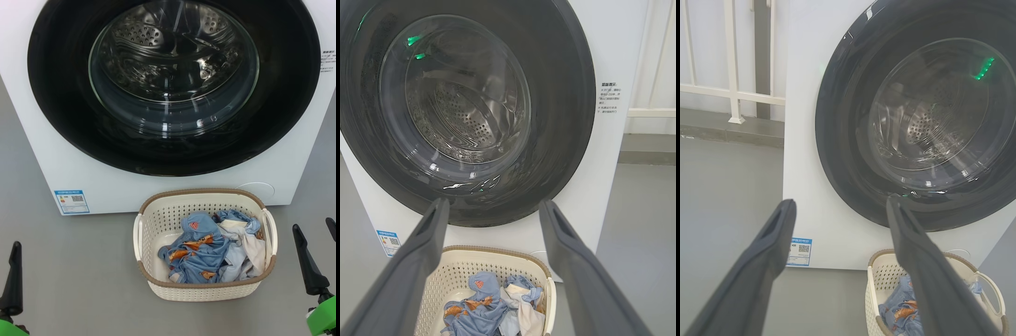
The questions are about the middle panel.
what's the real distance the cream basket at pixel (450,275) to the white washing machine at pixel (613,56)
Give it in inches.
~22.1 inches
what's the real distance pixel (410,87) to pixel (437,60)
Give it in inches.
~3.2 inches
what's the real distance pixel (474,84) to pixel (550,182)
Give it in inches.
~8.8 inches
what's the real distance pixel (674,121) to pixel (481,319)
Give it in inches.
~52.8 inches
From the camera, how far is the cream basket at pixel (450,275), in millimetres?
~556 millimetres
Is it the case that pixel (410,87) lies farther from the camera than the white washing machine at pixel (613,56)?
yes
